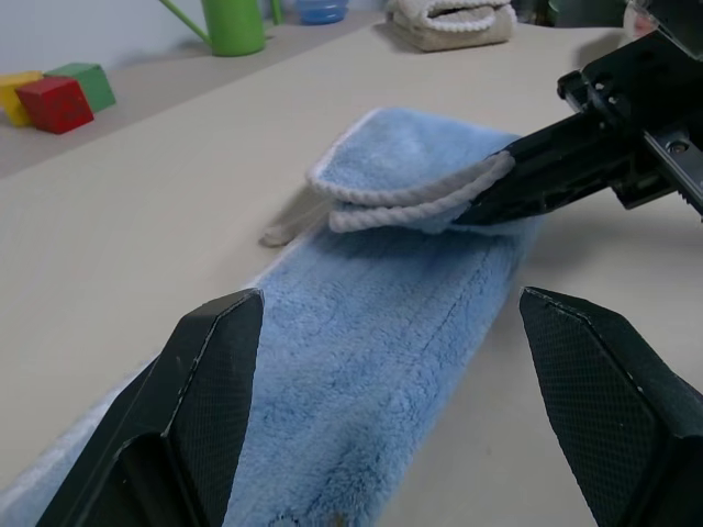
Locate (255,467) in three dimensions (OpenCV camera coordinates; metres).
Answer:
(-0.030, 0.064, 0.137)

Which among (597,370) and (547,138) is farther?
(547,138)

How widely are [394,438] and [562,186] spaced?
120mm

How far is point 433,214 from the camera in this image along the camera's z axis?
19.7 centimetres

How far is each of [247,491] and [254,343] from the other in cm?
6.3

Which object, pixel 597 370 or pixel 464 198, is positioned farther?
pixel 464 198

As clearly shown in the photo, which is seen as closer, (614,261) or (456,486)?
(456,486)

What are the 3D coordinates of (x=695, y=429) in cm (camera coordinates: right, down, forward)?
(4.5, 2.1, 5.6)

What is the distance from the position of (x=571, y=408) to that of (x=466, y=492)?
7.0 cm

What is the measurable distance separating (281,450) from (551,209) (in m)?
0.15

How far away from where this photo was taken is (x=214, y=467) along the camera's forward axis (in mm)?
69

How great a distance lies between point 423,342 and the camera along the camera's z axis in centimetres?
17.2

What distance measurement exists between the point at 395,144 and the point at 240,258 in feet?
0.36

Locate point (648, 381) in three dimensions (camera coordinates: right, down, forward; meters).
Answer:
(0.044, 0.017, 0.063)

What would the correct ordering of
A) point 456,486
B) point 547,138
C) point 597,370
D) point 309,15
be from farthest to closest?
point 309,15 > point 547,138 > point 456,486 > point 597,370

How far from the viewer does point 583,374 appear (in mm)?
76

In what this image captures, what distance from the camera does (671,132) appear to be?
154 millimetres

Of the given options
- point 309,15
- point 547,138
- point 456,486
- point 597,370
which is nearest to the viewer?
point 597,370

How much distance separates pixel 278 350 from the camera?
17.3 centimetres

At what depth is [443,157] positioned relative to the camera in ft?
0.78

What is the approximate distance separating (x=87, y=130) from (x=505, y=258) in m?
0.40

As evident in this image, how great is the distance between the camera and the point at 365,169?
0.24 meters

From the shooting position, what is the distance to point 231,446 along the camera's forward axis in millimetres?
77
